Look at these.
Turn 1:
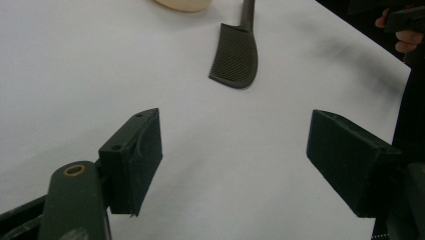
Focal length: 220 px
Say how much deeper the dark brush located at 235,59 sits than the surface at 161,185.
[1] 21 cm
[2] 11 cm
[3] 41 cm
[2] 11 cm
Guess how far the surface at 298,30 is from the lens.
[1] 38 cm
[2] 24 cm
[1] 38 cm
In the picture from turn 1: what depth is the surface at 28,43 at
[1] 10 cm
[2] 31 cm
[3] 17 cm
[3] 17 cm
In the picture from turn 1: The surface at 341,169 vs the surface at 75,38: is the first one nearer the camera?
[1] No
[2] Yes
[2] Yes
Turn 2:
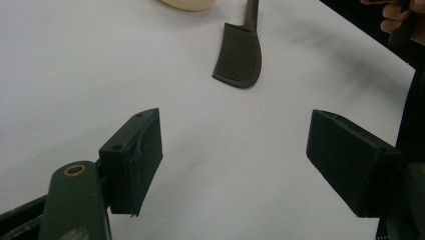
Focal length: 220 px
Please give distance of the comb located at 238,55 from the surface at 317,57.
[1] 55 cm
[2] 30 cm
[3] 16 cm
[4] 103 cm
[3] 16 cm
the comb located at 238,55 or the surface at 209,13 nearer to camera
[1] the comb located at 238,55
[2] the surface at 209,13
[1] the comb located at 238,55
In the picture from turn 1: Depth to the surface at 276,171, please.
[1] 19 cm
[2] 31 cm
[1] 19 cm
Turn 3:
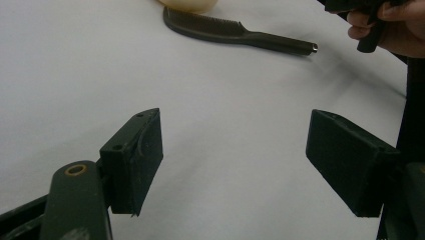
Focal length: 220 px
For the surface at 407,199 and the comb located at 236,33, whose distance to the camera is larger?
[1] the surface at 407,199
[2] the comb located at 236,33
[2] the comb located at 236,33
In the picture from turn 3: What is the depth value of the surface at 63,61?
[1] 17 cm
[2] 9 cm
[1] 17 cm
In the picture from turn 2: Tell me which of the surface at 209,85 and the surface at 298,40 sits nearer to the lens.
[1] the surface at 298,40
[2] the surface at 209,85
[2] the surface at 209,85
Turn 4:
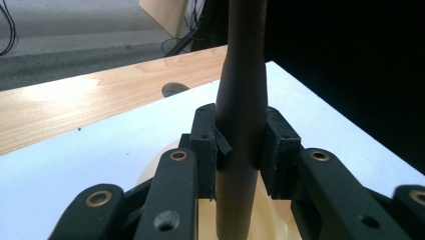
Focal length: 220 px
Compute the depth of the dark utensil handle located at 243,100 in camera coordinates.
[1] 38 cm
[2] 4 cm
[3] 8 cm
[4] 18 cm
[3] 8 cm
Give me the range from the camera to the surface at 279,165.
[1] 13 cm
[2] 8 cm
[2] 8 cm
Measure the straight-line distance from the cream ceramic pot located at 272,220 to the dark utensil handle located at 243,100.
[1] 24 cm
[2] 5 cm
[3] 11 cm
[3] 11 cm
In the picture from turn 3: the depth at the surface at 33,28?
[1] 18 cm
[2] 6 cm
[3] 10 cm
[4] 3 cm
[1] 18 cm
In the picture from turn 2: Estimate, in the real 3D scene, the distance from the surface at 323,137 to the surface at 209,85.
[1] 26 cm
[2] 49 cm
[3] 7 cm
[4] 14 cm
[4] 14 cm
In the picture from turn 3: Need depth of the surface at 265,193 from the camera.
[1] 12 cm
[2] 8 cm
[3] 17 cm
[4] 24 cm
[3] 17 cm
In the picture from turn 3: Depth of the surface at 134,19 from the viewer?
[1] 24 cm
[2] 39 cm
[1] 24 cm
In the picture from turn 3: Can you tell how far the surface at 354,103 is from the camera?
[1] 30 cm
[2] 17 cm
[1] 30 cm
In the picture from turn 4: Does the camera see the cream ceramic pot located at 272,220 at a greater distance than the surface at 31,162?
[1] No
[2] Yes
[1] No
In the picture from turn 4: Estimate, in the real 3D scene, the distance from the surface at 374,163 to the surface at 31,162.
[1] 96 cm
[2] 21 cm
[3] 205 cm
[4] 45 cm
[4] 45 cm
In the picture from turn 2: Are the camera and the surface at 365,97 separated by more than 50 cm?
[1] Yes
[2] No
[2] No
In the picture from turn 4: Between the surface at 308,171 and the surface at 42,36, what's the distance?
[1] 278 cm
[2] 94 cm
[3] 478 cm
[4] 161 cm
[4] 161 cm
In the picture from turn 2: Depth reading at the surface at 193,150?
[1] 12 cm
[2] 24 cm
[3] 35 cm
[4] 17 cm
[4] 17 cm
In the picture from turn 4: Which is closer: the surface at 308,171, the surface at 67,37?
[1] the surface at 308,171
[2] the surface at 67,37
[1] the surface at 308,171
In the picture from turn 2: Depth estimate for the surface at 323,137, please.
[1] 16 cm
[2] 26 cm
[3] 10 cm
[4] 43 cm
[3] 10 cm
